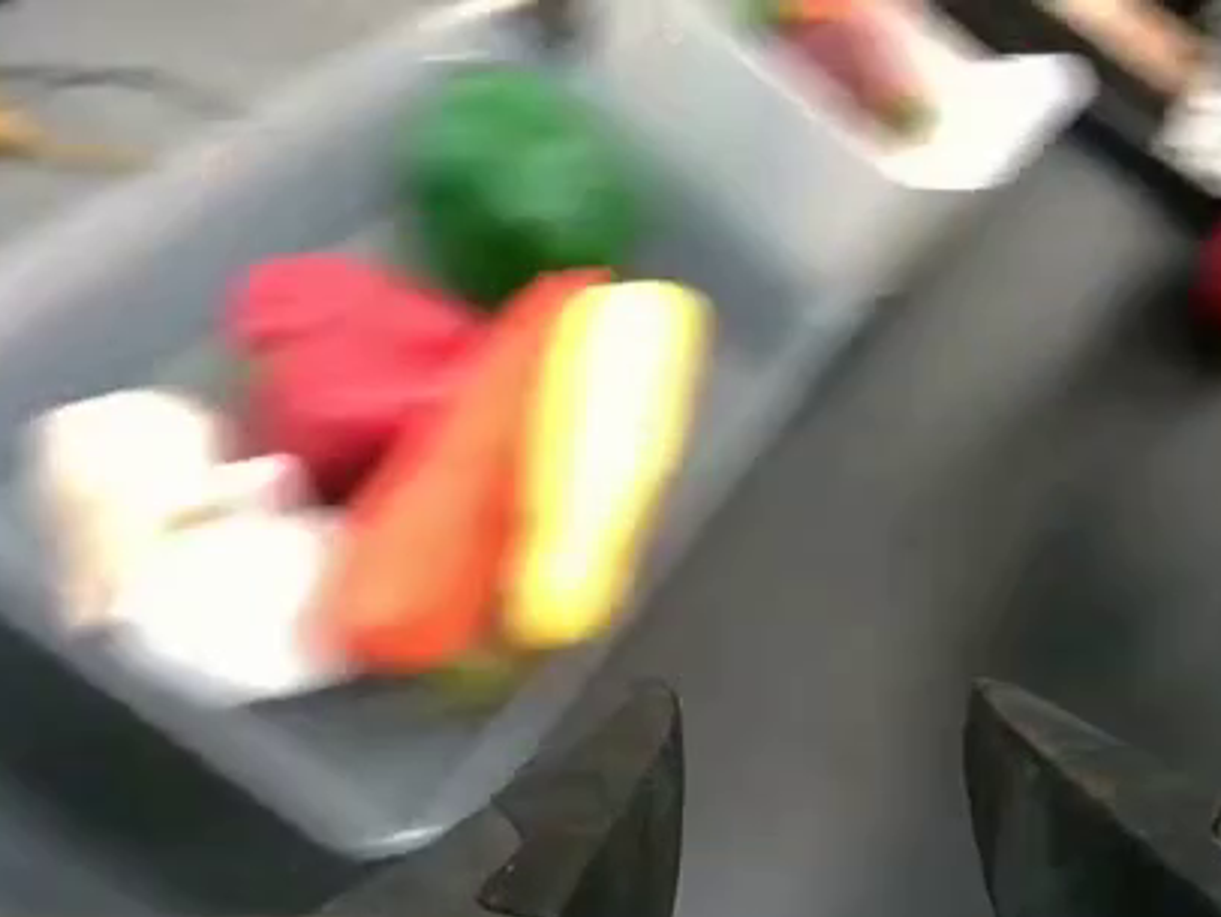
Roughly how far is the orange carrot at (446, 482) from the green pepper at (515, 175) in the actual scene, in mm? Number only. 118
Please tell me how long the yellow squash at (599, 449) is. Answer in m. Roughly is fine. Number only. 0.12
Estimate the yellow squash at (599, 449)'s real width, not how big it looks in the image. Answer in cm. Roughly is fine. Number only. 5
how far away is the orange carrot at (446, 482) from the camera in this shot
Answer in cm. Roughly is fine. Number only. 27
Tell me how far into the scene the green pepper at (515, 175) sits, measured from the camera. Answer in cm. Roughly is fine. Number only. 32
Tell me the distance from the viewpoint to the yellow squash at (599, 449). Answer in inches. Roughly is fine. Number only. 11
